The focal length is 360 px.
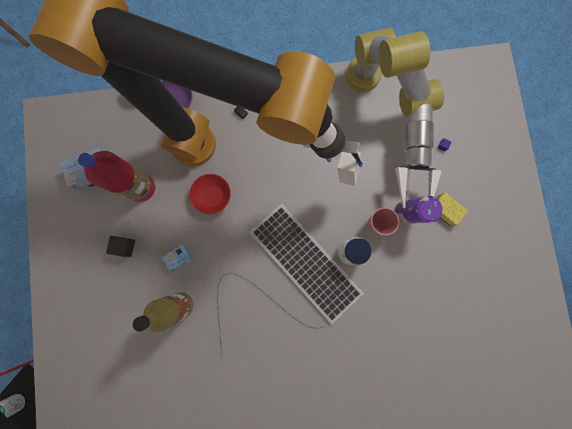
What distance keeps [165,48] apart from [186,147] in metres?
0.44

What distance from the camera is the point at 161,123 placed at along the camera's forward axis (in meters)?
0.84

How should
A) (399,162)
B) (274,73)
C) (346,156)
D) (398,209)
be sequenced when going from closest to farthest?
1. (274,73)
2. (346,156)
3. (398,209)
4. (399,162)

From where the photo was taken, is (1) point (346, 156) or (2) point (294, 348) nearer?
(1) point (346, 156)

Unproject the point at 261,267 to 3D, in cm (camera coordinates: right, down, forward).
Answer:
(-7.2, 15.7, 106.6)

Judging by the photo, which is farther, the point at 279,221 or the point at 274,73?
the point at 279,221

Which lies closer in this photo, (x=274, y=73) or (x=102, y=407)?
(x=274, y=73)

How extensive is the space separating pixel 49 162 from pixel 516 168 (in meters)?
1.42

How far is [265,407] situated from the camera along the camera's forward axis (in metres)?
1.02

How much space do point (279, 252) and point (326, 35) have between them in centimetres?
152.2

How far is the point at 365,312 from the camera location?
105.3 cm

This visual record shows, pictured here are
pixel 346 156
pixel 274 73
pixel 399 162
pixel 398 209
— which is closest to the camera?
pixel 274 73

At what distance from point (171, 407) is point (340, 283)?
0.59 meters

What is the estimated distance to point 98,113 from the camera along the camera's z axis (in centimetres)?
112.0

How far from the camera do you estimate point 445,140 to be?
109.2 centimetres

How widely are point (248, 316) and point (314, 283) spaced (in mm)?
214

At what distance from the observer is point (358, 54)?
3.272 ft

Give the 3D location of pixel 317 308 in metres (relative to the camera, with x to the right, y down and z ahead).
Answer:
(0.091, 0.271, 1.040)

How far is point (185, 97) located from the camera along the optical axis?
1124 mm

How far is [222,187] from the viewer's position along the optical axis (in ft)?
3.56

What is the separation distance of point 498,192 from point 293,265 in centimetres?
66.1

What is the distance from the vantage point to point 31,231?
1073 mm

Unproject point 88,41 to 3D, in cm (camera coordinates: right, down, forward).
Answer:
(-28.7, -25.0, 52.4)
